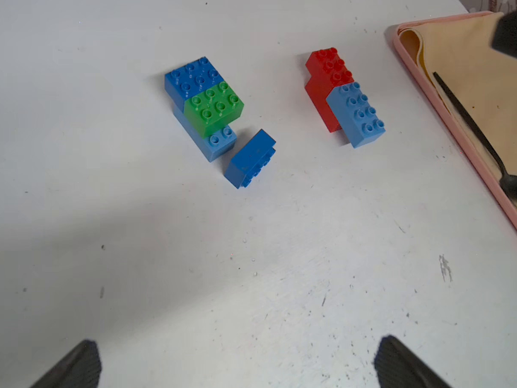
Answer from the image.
(1) Does the TCP fall short of the longer light blue brick at x=220, y=142 after 13 centimetres along its heading?
Solution: yes
(2) Does the TCP fall short of the pink tray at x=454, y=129 after 14 centimetres along its heading?
Solution: yes
(3) how much do we shift the wrist sideways to center the fingers on the pink tray
I need it in cm. No need to be exact. Spell it out.
Solution: twenty-nine centimetres right
